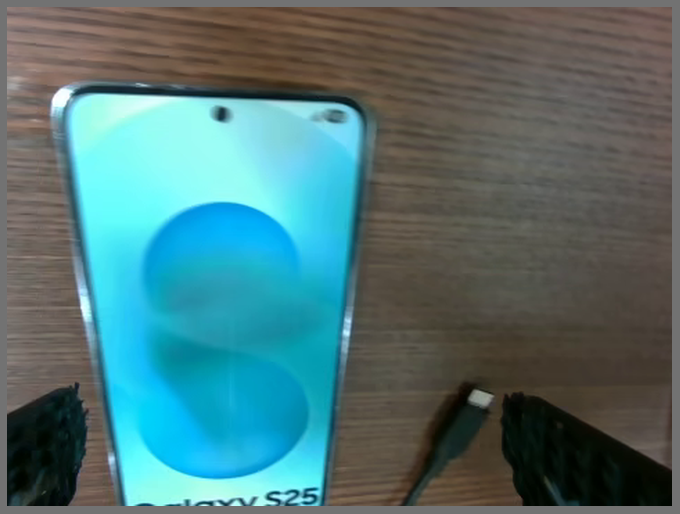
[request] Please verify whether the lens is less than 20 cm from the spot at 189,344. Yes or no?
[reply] yes
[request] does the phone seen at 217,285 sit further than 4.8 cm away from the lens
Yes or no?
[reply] yes
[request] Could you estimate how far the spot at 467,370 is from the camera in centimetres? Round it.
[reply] 16
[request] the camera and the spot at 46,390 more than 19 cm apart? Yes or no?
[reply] no
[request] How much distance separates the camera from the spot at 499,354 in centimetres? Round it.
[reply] 16
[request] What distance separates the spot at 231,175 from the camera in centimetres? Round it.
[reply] 11
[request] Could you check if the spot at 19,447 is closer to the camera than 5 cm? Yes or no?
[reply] no
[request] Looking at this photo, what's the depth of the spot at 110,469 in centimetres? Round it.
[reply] 14
